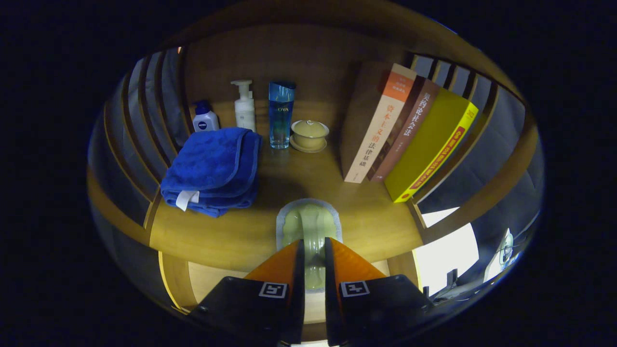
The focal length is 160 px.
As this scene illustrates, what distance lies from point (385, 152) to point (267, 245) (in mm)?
265

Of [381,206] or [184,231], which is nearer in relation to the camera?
[184,231]

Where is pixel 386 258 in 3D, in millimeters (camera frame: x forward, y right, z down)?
(206, 121, 147)

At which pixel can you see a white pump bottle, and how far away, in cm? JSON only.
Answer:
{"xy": [244, 107], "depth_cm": 26.9}

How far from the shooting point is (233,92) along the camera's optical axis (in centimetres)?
26.0

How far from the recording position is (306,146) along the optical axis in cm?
32.8

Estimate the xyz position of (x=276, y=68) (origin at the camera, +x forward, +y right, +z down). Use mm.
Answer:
(234, -74, -262)

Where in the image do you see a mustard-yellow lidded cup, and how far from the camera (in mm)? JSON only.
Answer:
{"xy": [309, 133], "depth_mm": 303}

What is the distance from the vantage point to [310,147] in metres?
0.33

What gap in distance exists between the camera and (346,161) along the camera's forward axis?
30.6 centimetres

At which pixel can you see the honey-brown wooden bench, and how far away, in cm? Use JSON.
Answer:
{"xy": [231, 231], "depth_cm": 20.4}

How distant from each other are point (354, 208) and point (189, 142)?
346 millimetres

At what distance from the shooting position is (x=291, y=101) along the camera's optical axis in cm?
25.9

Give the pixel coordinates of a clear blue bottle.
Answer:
[281, 115]

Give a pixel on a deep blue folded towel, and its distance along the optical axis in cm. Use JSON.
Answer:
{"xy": [212, 169], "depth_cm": 20.1}

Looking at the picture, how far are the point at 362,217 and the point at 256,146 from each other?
0.23 meters

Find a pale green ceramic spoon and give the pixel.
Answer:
(311, 226)

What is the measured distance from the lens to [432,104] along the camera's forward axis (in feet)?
0.54

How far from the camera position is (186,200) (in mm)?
174

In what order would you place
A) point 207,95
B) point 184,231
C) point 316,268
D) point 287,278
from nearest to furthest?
point 287,278 < point 316,268 < point 184,231 < point 207,95

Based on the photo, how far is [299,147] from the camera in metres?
0.34

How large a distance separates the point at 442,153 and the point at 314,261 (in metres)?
0.25

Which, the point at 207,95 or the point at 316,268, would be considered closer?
the point at 316,268
